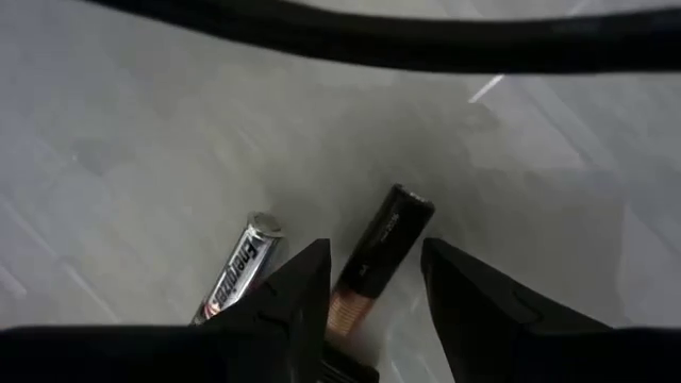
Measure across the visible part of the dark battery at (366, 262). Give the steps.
True size: about 1.3 cm
Opposite edges: (352, 253), (391, 277)
Apparent size = sqrt((391 - 352)^2 + (277 - 253)^2) = 46 px
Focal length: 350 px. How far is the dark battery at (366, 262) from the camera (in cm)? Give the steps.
Depth = focal length * true size / apparent size = 350 * 1.3 / 46 = 9.9 cm
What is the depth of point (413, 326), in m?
0.110
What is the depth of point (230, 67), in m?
0.104
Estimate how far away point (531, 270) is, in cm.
10.0
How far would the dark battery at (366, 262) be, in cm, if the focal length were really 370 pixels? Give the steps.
Depth = focal length * true size / apparent size = 370 * 1.3 / 46 = 10.5 cm
